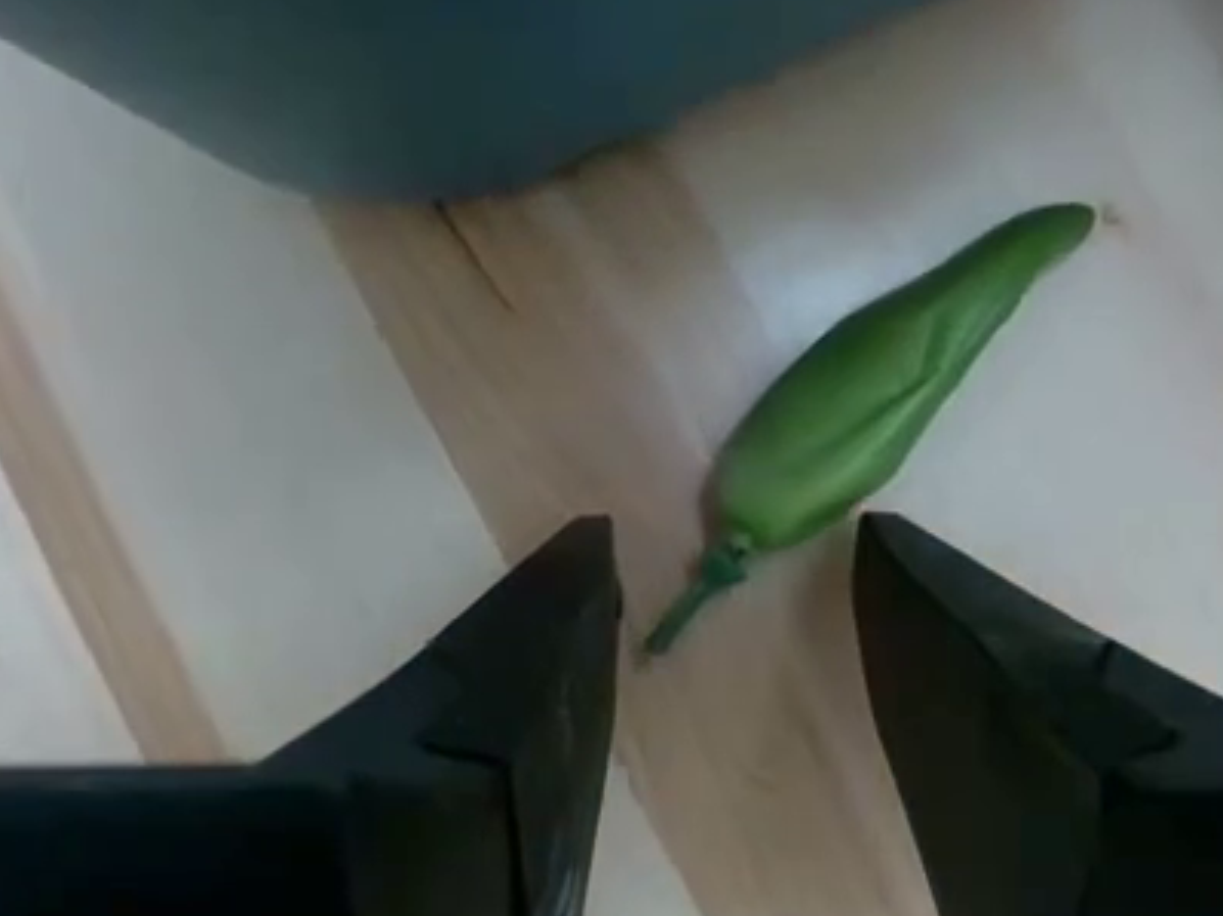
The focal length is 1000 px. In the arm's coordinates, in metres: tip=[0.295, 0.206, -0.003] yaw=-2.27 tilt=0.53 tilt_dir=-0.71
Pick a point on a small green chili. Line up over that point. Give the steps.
Small green chili: pixel (893, 402)
Going straight down, the gripper lands at: (737, 559)
Error right in the picture ≈ 0.016 m
Error up in the picture ≈ 0.016 m
Picture right, in the arm's axes = (cos(yaw), sin(yaw)) = (cos(-2.27), sin(-2.27)) = (-0.644, -0.765)
Picture up, in the arm's axes = (-sin(yaw), cos(yaw)) = (0.765, -0.644)
Move = error right × picture right + error up × picture up = 0.016 × (-0.644, -0.765) + 0.016 × (0.765, -0.644) = (0.002, -0.023) m
New position = tip + move = (0.295, 0.206) + (0.002, -0.023) = (0.297, 0.183) m
Distance to move = √(0.002² + (-0.023)²) = 0.023 m
Lined up to begin with (within 0.02 m)? 0.023 ≥ 0.02, so no
